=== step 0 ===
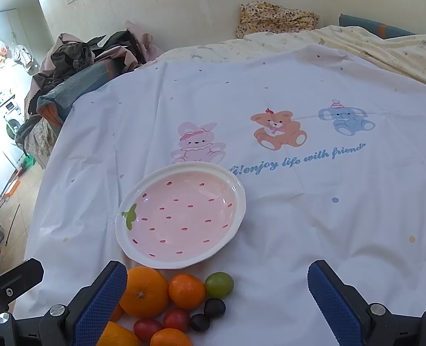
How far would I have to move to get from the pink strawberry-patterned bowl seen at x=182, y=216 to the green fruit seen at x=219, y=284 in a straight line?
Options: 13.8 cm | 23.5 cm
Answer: 13.8 cm
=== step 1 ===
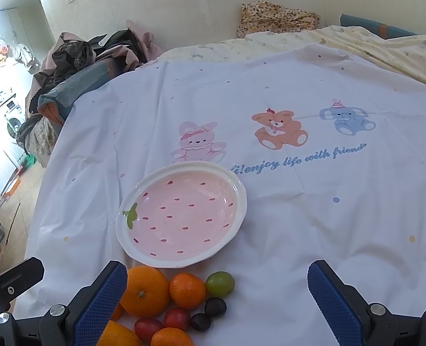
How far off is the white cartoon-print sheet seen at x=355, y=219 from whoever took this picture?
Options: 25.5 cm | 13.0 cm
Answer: 25.5 cm
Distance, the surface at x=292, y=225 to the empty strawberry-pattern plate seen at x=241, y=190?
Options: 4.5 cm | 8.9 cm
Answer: 8.9 cm
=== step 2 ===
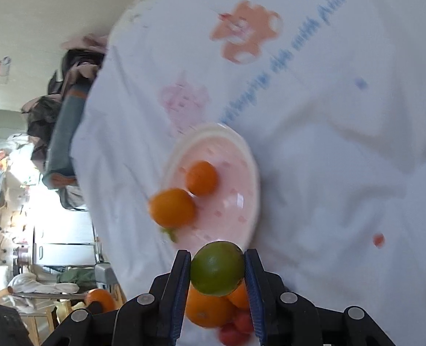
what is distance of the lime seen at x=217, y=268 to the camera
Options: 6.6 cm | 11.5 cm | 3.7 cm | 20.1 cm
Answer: 11.5 cm
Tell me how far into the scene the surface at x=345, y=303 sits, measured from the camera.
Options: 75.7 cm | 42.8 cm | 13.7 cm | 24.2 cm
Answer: 13.7 cm
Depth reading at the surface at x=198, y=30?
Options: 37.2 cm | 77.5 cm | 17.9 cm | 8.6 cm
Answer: 37.2 cm
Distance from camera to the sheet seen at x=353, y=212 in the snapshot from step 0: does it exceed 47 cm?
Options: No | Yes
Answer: No
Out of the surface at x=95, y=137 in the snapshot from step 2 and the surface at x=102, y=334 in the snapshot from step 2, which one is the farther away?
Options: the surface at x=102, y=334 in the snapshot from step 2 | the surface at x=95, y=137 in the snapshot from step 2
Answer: the surface at x=95, y=137 in the snapshot from step 2
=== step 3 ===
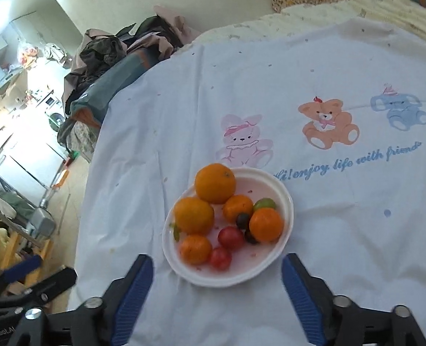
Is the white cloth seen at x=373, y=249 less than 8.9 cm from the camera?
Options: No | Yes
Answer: No
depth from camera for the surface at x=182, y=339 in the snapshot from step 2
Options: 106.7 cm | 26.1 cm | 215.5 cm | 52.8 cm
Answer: 26.1 cm
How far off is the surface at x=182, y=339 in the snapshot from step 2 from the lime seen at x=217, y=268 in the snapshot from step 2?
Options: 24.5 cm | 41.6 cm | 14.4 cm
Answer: 24.5 cm
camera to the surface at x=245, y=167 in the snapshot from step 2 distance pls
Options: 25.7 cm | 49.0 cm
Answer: 25.7 cm
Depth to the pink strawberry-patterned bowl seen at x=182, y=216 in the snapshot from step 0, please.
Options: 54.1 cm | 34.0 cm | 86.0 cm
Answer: 34.0 cm
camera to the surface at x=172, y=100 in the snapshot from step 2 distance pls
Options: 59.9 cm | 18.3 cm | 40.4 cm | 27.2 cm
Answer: 40.4 cm
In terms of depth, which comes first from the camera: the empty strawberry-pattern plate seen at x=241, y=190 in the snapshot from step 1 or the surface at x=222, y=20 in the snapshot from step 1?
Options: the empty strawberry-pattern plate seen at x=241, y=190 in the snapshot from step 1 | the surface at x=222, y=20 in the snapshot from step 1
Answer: the empty strawberry-pattern plate seen at x=241, y=190 in the snapshot from step 1
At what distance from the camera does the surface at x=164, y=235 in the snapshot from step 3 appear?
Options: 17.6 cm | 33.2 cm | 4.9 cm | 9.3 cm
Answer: 33.2 cm
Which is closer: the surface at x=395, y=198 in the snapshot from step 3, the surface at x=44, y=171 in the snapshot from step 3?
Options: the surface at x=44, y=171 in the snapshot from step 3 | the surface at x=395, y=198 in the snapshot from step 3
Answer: the surface at x=395, y=198 in the snapshot from step 3
